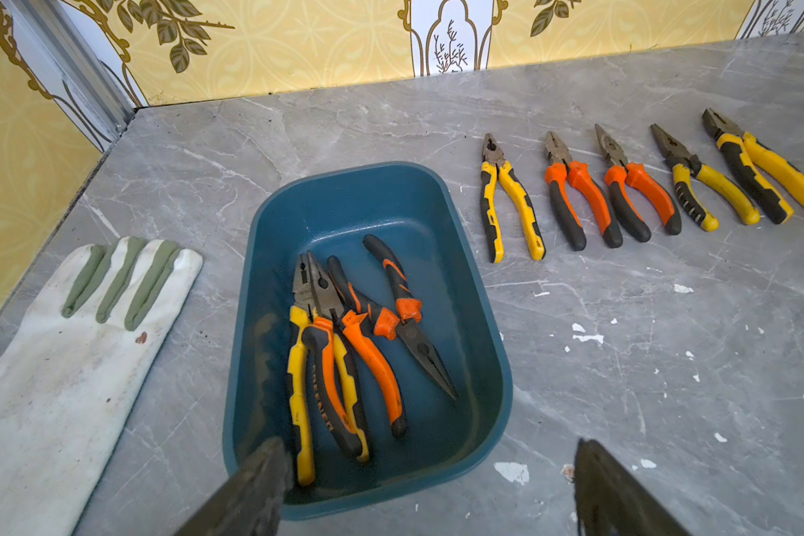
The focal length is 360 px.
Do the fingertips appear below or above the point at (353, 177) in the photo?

below

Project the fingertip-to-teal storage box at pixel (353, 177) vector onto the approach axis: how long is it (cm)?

~25.8 centimetres

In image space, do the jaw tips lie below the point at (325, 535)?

no

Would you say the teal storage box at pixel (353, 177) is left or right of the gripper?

left

